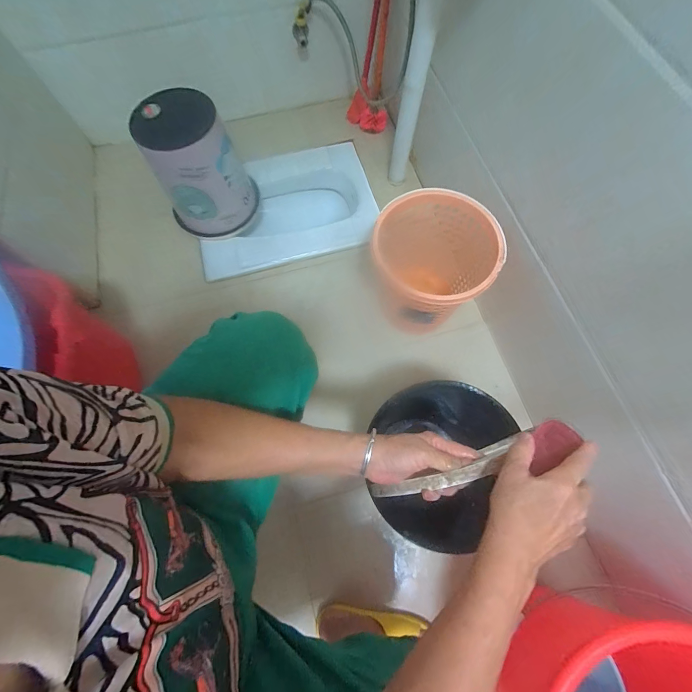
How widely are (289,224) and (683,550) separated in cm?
125.4

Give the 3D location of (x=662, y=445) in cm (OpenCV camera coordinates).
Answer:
(48.4, 15.2, 51.3)

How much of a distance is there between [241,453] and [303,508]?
0.488 m

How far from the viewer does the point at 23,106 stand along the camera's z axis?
104.6cm

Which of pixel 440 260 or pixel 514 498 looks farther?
pixel 440 260

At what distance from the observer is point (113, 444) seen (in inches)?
10.00

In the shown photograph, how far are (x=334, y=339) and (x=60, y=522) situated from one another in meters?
0.705

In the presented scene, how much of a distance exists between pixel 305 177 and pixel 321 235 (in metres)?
0.284

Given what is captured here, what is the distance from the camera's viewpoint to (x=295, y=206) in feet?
3.891

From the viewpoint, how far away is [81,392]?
254mm

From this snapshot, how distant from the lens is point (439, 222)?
79.1cm

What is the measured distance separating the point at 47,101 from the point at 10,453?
1.422 metres

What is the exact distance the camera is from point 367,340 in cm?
87.9

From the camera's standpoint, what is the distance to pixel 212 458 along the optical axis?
13.01 inches

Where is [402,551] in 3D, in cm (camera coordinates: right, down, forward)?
(12.3, 45.1, 73.4)

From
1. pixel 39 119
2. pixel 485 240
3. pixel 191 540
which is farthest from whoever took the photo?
pixel 39 119

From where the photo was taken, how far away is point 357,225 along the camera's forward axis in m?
1.026

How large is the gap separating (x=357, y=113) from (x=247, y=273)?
27.04 inches

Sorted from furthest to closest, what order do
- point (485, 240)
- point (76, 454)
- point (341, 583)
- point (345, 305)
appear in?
point (345, 305) > point (485, 240) > point (341, 583) > point (76, 454)

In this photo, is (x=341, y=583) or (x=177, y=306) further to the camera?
(x=177, y=306)

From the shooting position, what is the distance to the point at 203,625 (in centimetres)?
25.8

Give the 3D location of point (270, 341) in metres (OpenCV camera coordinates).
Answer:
(-0.086, -0.005, 0.382)

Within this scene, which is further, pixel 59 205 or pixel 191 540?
pixel 59 205
